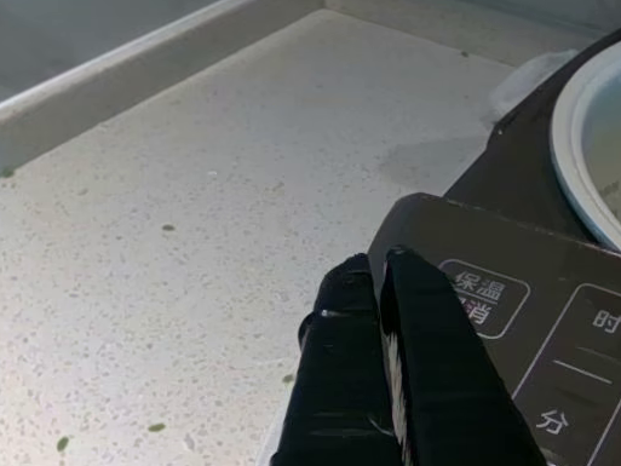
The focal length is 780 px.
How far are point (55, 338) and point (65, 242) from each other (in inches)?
3.52

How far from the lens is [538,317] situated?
0.173 meters

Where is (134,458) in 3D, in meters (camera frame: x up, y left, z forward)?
(-0.113, 0.087, 0.384)

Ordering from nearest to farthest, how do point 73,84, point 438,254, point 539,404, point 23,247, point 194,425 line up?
1. point 539,404
2. point 438,254
3. point 194,425
4. point 23,247
5. point 73,84

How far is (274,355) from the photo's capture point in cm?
43.6

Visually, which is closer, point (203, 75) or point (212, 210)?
point (212, 210)

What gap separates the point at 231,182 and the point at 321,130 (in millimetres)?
96

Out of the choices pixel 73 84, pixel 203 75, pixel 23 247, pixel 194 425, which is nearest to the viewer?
pixel 194 425

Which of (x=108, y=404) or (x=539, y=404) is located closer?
(x=539, y=404)

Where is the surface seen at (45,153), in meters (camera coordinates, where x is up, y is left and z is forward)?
(0.058, 0.199, 0.608)

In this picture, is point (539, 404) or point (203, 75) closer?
point (539, 404)

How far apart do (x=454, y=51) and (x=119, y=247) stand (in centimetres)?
37.5

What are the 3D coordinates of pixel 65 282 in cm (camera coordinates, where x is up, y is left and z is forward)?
(-3.2, 15.1, 49.0)

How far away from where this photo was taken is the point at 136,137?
0.622 metres

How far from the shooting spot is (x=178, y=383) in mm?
423

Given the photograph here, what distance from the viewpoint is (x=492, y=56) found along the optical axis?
28.12 inches

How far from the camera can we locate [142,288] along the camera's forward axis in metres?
0.484

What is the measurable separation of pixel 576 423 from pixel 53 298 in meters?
0.388

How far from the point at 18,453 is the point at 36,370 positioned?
5.6cm

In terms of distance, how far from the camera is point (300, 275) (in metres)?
0.490

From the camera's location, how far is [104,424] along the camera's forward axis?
0.401m

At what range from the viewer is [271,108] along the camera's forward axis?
657 millimetres

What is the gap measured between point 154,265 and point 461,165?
0.773ft
